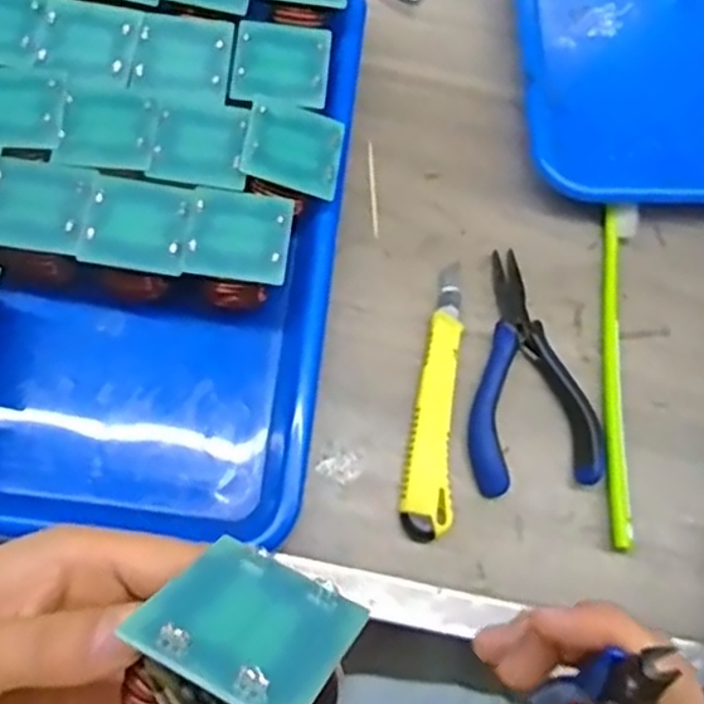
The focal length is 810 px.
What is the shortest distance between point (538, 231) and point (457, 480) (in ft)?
0.486

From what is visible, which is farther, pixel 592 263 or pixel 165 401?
pixel 592 263

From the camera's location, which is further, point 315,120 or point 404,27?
point 404,27

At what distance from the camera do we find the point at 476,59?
1.578 feet

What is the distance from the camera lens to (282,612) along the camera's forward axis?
19.6 centimetres

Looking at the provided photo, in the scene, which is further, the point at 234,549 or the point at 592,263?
the point at 592,263

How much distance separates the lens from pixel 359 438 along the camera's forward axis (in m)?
0.397

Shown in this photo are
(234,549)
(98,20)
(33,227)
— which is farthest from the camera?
(98,20)

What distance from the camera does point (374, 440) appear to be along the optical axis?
1.306 feet

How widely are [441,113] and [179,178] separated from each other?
16.9 cm

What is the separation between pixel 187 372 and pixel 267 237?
79mm

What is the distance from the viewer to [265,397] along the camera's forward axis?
39.4 cm

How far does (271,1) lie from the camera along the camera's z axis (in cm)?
42.1

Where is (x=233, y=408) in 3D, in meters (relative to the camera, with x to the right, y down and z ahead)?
(-0.058, 0.028, 0.393)

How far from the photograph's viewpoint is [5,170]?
375mm

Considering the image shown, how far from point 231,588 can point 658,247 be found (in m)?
0.342

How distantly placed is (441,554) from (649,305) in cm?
17.9

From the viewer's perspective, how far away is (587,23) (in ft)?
1.641

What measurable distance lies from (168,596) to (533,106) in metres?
0.355

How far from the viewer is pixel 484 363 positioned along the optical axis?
1.352 feet

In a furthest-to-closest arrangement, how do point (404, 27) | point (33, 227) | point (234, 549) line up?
point (404, 27) → point (33, 227) → point (234, 549)

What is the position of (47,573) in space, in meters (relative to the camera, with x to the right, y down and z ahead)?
(-0.081, 0.059, 0.216)

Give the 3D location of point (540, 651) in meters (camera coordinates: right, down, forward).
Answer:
(0.052, 0.083, 0.224)
